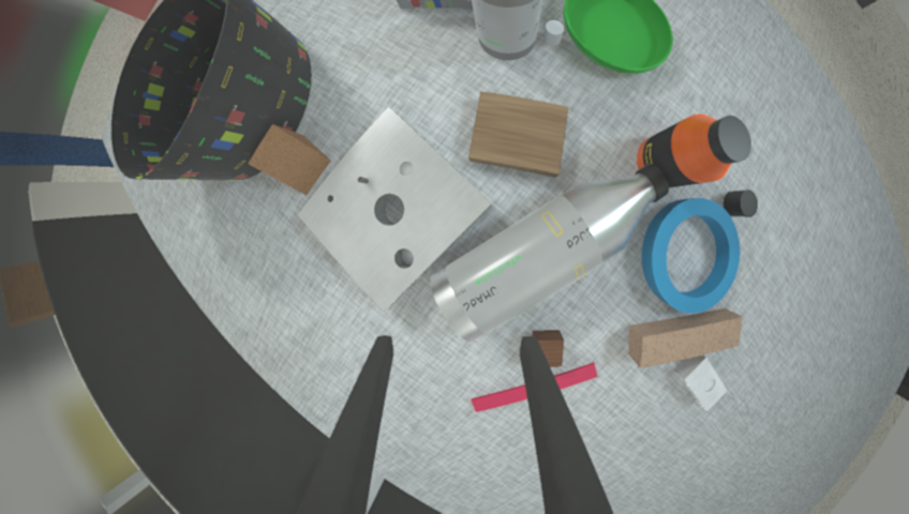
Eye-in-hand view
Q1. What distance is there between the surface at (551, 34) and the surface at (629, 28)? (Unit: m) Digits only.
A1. 0.095

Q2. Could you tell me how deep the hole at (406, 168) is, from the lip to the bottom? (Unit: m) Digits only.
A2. 0.004

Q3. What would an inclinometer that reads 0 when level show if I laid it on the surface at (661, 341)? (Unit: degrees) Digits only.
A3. 0

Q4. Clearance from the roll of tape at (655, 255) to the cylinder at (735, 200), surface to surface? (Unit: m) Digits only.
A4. 0.013

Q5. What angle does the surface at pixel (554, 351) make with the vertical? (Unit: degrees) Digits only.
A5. 90

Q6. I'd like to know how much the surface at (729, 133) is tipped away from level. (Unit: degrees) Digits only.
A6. 0

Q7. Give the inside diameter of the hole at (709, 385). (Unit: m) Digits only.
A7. 0.016

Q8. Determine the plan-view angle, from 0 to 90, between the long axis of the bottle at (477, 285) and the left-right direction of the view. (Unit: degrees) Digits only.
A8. 33

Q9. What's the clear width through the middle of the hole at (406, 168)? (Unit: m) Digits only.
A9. 0.012

